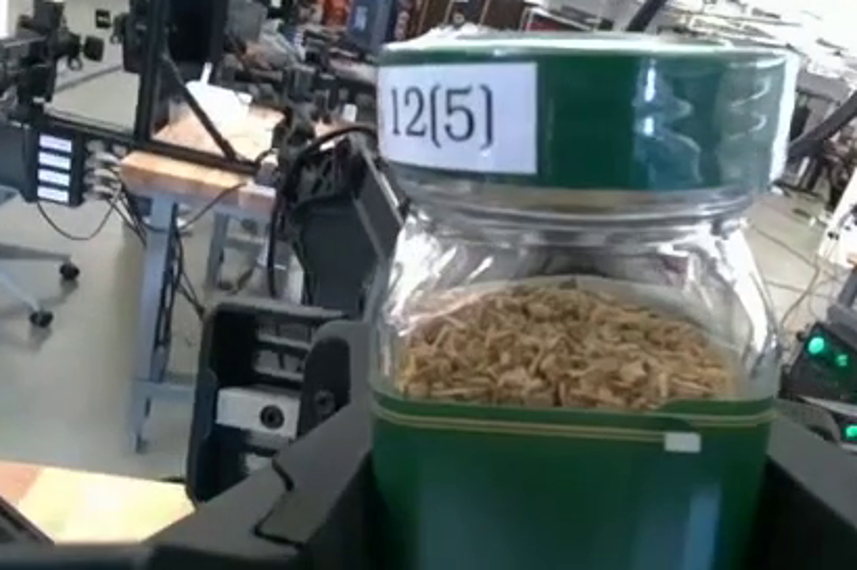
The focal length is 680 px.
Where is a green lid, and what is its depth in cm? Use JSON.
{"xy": [626, 111], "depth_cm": 5.6}
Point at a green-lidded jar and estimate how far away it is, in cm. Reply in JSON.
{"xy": [584, 149], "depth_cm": 5.7}
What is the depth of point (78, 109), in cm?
177.6
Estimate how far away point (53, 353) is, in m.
2.211
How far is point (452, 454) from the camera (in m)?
0.068
